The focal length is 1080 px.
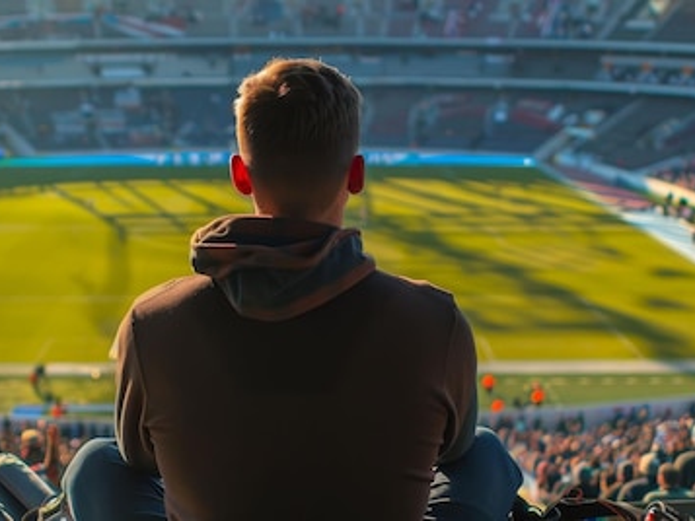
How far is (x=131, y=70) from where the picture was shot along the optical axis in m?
68.3

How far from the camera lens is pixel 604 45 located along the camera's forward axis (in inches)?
2515

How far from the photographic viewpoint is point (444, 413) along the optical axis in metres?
2.19

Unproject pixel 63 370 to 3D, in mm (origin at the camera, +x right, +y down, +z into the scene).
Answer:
(-6555, 2538, 24633)

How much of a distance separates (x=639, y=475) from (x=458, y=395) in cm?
923

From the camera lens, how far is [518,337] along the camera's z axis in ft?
92.0

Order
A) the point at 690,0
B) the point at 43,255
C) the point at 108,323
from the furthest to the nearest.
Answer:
1. the point at 690,0
2. the point at 43,255
3. the point at 108,323

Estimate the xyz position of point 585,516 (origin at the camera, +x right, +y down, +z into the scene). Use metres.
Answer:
(0.56, 0.60, 2.57)

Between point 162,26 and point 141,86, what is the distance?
404 centimetres

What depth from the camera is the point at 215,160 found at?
5796 centimetres

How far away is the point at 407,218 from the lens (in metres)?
42.8

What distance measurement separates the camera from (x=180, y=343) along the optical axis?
2.16m

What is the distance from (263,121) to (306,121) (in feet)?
0.29

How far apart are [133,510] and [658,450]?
13.0m

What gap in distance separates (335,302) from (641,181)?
167 ft

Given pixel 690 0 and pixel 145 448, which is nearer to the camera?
pixel 145 448

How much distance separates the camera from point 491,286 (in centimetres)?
3333

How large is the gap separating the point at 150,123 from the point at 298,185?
6440cm

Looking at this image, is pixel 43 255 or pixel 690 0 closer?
pixel 43 255

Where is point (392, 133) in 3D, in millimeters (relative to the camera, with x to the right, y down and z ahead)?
(2630, -7531, 64033)

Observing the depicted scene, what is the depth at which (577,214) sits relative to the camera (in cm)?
4429

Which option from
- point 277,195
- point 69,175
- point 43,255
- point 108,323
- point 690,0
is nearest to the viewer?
point 277,195

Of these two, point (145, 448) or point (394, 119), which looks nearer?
point (145, 448)
